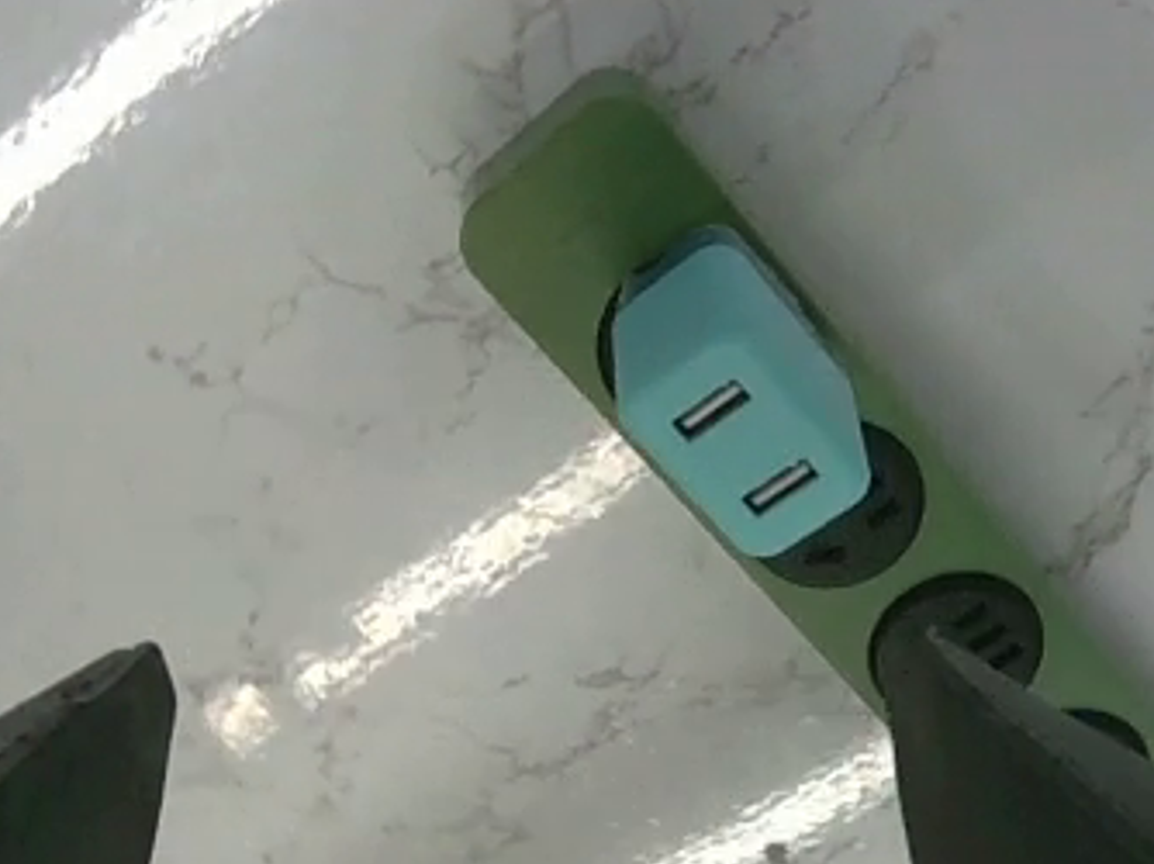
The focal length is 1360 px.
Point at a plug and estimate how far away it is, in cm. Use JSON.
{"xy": [734, 399], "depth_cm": 21.0}
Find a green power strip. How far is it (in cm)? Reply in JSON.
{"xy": [596, 191], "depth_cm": 24.6}
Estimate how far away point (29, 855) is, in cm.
10.9
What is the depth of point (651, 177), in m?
0.245
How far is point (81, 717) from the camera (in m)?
0.121
